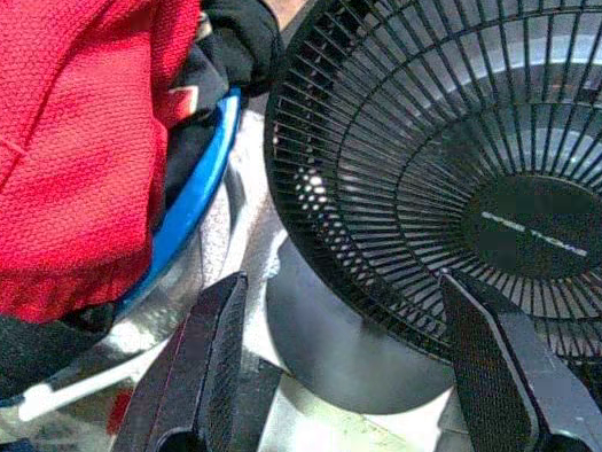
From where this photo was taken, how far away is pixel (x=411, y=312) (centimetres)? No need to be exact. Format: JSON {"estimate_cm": 35}
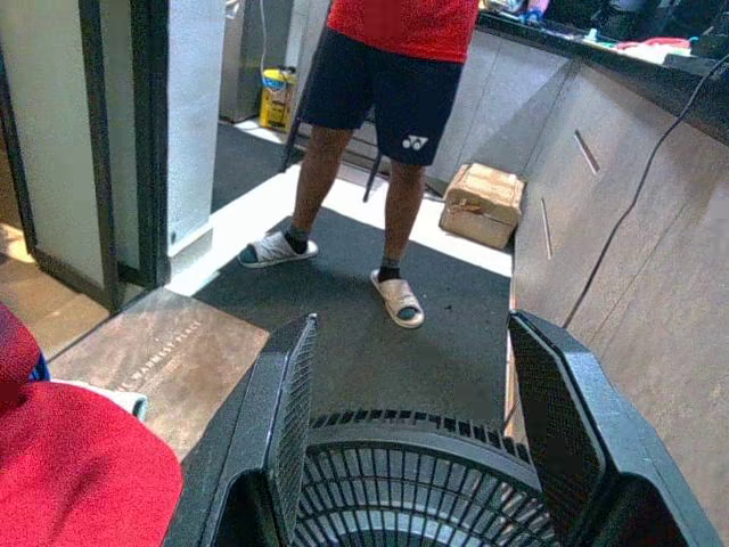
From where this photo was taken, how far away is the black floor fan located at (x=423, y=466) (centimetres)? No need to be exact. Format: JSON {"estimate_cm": 29}
